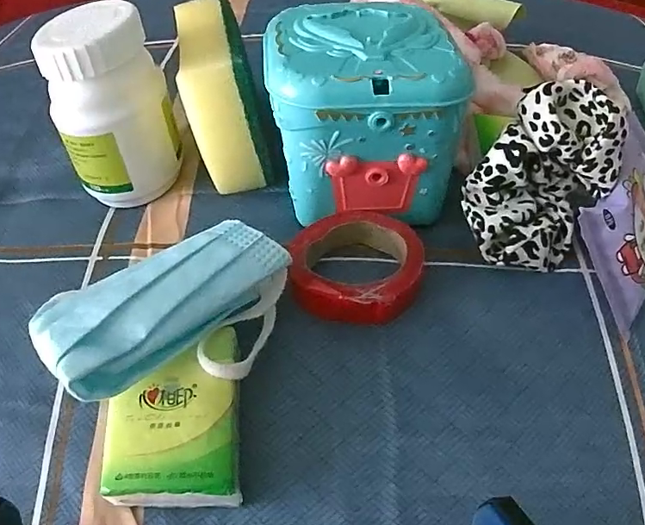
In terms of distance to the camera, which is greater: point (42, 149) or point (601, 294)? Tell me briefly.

Of point (42, 149) and point (601, 294), the camera is farther from point (42, 149).

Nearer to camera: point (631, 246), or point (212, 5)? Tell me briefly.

Between point (631, 246) and point (212, 5), the one that comes first in depth is point (631, 246).

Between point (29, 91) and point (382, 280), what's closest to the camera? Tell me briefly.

Between point (382, 280) and point (29, 91), the nearer to the camera turns out to be point (382, 280).

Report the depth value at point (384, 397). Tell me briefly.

The camera sees point (384, 397) at a depth of 19.3 centimeters.

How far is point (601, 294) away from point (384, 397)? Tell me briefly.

The straight-line distance between point (601, 294) and point (384, 397) is 11.8 centimeters.

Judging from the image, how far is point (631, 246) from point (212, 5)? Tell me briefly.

The segment joining point (631, 246) and point (212, 5) has a length of 22.9 centimeters.

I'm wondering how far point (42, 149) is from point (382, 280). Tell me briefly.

Measured in 3D, the distance from point (382, 280) to point (42, 149) is 23.5 centimeters.

